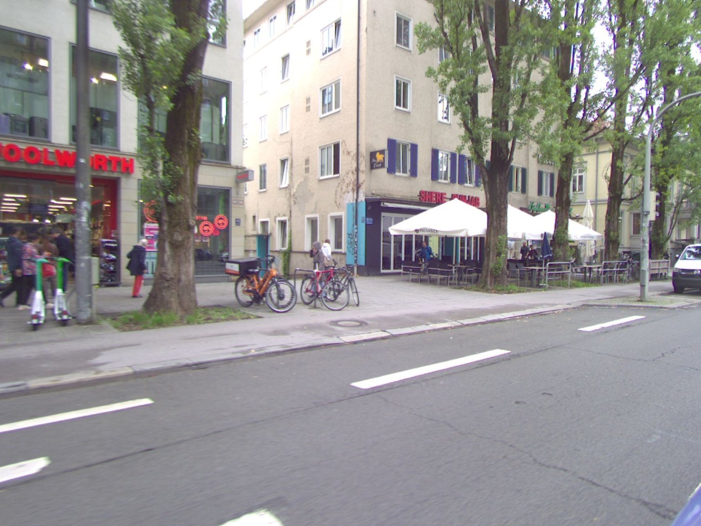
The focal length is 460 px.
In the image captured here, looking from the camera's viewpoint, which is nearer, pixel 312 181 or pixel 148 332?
pixel 148 332

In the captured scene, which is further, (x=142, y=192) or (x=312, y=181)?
(x=312, y=181)

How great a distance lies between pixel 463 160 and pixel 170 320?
20.5 meters

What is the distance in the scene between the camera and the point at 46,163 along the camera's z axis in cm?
1355

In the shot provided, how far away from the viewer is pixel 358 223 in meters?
21.7

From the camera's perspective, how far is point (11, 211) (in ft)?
84.1

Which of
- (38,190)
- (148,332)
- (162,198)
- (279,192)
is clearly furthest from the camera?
(279,192)

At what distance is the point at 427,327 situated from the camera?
9266 mm

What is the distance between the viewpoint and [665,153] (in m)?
26.6

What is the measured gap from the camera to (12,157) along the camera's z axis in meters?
13.0

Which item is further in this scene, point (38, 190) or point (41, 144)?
point (38, 190)

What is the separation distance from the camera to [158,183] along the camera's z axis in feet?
29.1

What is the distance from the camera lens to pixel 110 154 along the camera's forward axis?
14.7 metres

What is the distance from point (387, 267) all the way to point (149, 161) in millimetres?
16127

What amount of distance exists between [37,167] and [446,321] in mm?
12487

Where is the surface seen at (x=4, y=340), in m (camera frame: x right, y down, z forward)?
(-5.28, 1.15, 7.07)

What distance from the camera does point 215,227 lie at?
17.1 m

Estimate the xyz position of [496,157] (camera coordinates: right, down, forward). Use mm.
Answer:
(5287, -3695, 16591)

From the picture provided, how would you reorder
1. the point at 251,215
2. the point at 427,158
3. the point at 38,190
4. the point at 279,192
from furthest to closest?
1. the point at 251,215
2. the point at 279,192
3. the point at 427,158
4. the point at 38,190

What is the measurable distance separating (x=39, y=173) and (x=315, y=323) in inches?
436

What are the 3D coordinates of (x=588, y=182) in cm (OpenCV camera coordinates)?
(2066, -674, 3973)

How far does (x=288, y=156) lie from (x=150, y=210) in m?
18.4

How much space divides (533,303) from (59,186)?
54.1ft
